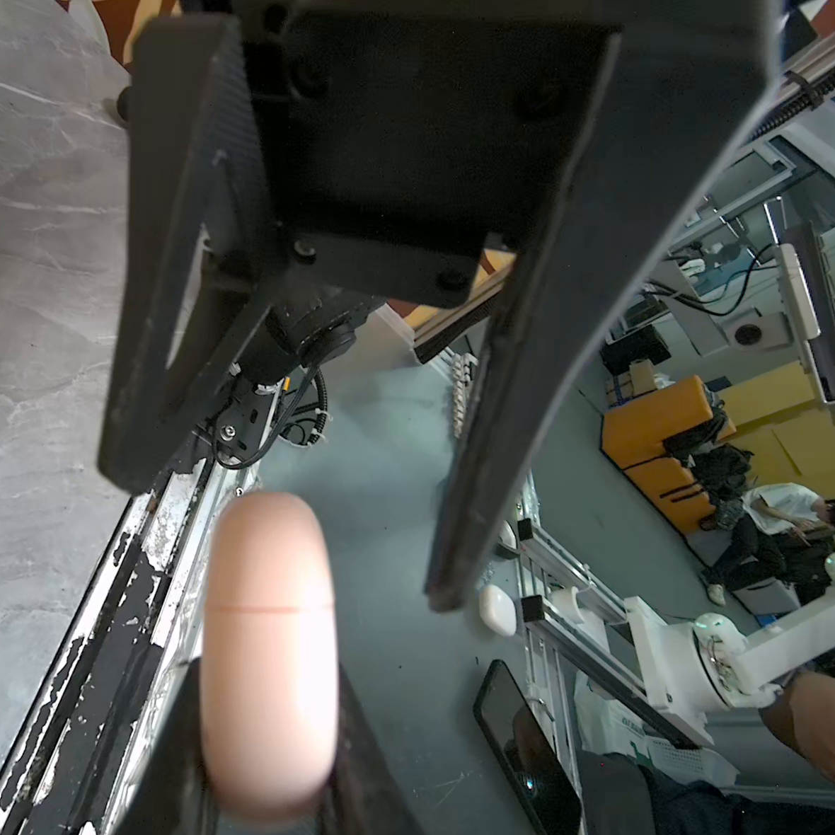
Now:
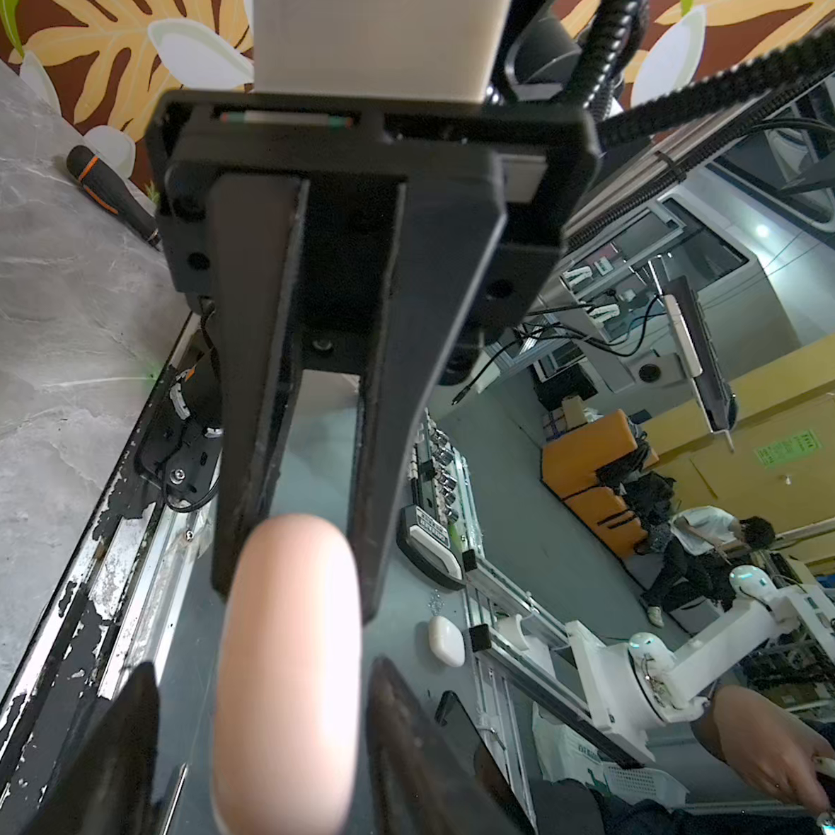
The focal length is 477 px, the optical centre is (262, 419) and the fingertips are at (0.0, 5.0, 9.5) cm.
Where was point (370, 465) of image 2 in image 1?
[494, 421]
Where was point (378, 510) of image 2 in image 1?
[497, 476]
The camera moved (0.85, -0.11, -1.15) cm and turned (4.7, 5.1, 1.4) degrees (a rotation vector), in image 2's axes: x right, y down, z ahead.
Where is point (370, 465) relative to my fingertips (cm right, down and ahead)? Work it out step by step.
In image 1: (494, 421)
Lens distortion: small
Corrected for the turn = (494, 421) rotated by (-4.7, -5.1, -1.4) degrees = (445, 454)
Disparity in x = 445 − 370 = 75 px
Pixels from centre = 445 − 262 = 183 px
Depth = (focal length × move right − pixels from centre × move ahead) / disparity = (477 × 0.85 − 183 × (-1.15)) / 75 = (405.45 − (-210.45)) / 75 = 615.9 / 75 = 8.2 cm
Right of the camera = (x − centre x) × depth / focal length = (370 − 262) × 8.2 / 477 = 1.9 cm
Down from the camera = (y − centre y) × depth / focal length = (465 − 419) × 8.2 / 477 = 0.8 cm
From the fingertips = (right, down, depth) − fingertips = (1.9, 0.8, 8.2) − (0.0, 5.0, 9.5) = (1.9, -4.2, -1.3) cm
Would the fingertips close on that exact spot? no
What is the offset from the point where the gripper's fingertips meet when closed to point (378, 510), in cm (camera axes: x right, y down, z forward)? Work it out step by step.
In image 1: (497, 476)
Lens distortion: small
Corrected for the turn = (497, 476) rotated by (-4.7, -5.1, -1.4) degrees = (451, 508)
Disparity in x = 451 − 378 = 73 px
Pixels from centre = 451 − 262 = 189 px
Depth = (focal length × move right − pixels from centre × move ahead) / disparity = (477 × 0.85 − 189 × (-1.15)) / 73 = (405.45 − (-217.35)) / 73 = 622.8 / 73 = 8.5 cm
Right of the camera = (x − centre x) × depth / focal length = (378 − 262) × 8.5 / 477 = 2.1 cm
Down from the camera = (y − centre y) × depth / focal length = (510 − 419) × 8.5 / 477 = 1.6 cm
From the fingertips = (right, down, depth) − fingertips = (2.1, 1.6, 8.5) − (0.0, 5.0, 9.5) = (2.1, -3.4, -1.0) cm
Would the fingertips close on that exact spot? no
